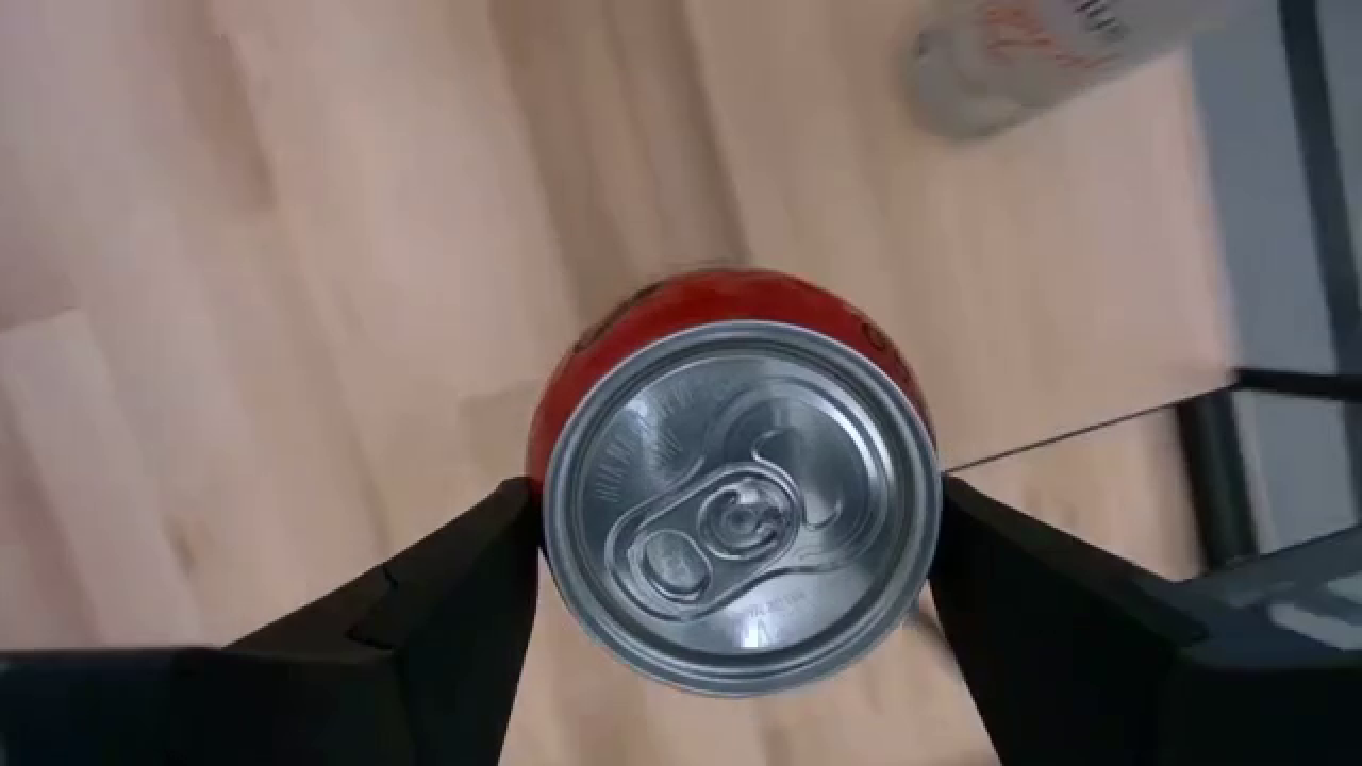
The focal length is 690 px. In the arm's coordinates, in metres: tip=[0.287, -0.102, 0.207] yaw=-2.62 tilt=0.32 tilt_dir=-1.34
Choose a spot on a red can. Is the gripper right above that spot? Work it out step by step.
Red can: pixel (733, 494)
Spot straight below the gripper: (744, 505)
Gap right in the image ≈ -0.005 m
Gap up in the image ≈ 0.004 m
Image right, in the arm's axes = (cos(yaw), sin(yaw)) = (cos(-2.62), sin(-2.62)) = (-0.867, -0.498)
Image up, in the arm's axes = (-sin(yaw), cos(yaw)) = (0.498, -0.867)
Move = gap right × image right + gap up × image up = -0.005 × (-0.867, -0.498) + 0.004 × (0.498, -0.867) = (0.006, -0.001) m
New position = tip + move = (0.287, -0.102) + (0.006, -0.001) = (0.293, -0.103) m
Distance to move = √(0.006² + (-0.001)²) = 0.006 m
Lined up (within 0.02 m)? 0.006 < 0.02, so yes
